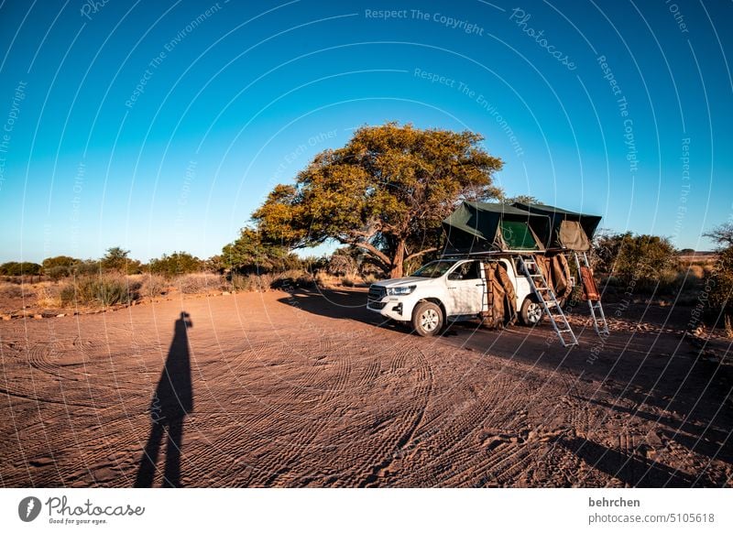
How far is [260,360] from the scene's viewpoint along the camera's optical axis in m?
6.39

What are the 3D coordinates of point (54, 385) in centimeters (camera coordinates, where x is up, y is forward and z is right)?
(-178, 491, -469)

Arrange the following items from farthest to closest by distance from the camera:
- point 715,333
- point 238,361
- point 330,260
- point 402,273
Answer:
point 330,260, point 402,273, point 715,333, point 238,361

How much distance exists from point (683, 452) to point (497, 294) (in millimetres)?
5982

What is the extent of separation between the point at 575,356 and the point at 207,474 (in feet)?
21.6

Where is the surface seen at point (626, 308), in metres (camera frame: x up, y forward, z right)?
(-1.57, 12.29, 9.78)

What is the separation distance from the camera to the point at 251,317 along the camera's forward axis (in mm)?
11953

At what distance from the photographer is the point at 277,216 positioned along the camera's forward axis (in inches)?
573

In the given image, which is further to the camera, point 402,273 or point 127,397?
point 402,273

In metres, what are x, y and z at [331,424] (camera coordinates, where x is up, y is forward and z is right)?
(-1.81, 3.73, -0.40)

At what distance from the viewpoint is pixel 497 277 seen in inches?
363

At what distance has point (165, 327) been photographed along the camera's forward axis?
991 centimetres

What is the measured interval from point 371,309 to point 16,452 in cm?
677

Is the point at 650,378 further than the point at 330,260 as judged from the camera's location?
No

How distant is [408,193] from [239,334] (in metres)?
10.3

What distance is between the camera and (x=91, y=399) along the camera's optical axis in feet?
14.3

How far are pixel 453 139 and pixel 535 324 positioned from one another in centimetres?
1050

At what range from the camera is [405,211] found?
48.7 ft

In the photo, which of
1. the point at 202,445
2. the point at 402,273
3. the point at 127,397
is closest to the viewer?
the point at 202,445

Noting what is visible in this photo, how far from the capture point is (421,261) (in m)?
22.4

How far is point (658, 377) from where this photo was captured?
517 centimetres

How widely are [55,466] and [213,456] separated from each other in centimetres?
133
